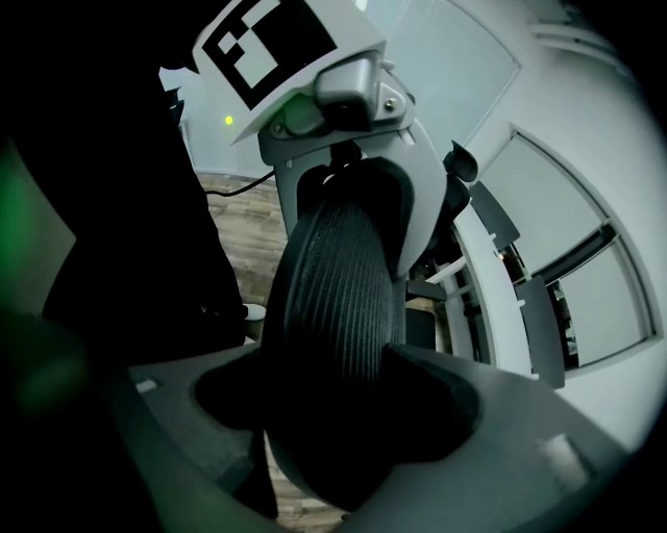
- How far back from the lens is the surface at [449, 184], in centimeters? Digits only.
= 79.7
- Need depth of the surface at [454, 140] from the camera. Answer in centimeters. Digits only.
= 115.0
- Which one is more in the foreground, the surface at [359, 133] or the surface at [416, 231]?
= surface at [359, 133]
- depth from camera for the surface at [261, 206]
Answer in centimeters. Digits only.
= 141.1
